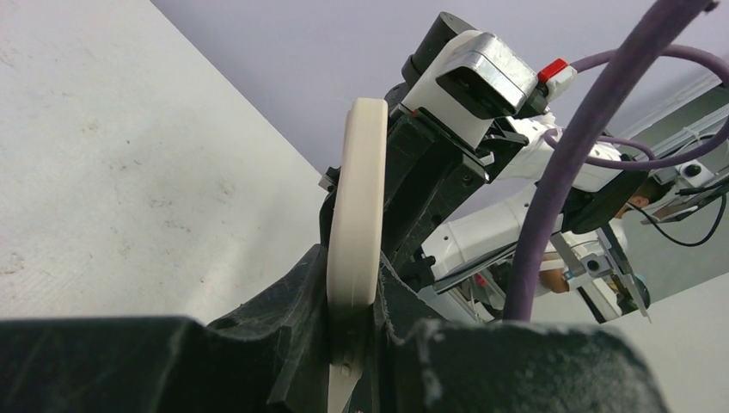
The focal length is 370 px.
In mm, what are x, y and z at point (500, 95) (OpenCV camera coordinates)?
(72, -60, 194)

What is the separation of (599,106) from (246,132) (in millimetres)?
621

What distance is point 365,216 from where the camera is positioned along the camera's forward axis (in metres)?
0.093

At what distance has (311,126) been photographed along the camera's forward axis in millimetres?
780

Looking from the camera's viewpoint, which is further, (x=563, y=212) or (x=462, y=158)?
(x=563, y=212)

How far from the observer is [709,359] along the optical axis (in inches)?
70.30

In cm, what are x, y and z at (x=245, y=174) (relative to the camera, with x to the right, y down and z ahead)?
(-18.0, -5.7, 57.2)

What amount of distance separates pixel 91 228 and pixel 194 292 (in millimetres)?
112

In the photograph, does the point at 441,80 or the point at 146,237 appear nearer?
the point at 441,80

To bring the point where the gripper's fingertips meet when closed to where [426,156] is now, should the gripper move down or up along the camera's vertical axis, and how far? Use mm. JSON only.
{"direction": "up", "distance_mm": 52}

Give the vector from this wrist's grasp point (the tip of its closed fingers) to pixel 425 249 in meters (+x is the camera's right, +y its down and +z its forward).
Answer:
(0.099, 0.040, 0.402)

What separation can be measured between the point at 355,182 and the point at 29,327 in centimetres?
7.3

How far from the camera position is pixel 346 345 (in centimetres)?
9.9

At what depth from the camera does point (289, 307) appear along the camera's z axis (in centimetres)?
8.5

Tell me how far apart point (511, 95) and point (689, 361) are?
2364 millimetres

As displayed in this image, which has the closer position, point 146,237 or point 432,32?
point 432,32

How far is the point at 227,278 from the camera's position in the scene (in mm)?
432

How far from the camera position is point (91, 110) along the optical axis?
0.413 meters

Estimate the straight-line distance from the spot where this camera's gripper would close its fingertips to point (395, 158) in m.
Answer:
0.095

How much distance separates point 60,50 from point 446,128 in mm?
466

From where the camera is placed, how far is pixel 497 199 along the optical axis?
2.700ft

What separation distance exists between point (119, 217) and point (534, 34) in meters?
0.734

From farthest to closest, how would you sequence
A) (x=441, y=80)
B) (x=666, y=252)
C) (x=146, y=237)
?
(x=666, y=252), (x=146, y=237), (x=441, y=80)

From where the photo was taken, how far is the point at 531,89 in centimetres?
19.9

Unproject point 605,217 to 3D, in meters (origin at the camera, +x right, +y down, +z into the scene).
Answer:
(0.322, 0.008, 0.489)

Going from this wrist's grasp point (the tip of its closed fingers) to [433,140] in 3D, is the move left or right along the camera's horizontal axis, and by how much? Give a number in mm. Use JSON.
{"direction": "right", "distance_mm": 49}

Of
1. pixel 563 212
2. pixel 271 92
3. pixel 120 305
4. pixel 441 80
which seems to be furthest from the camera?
pixel 271 92
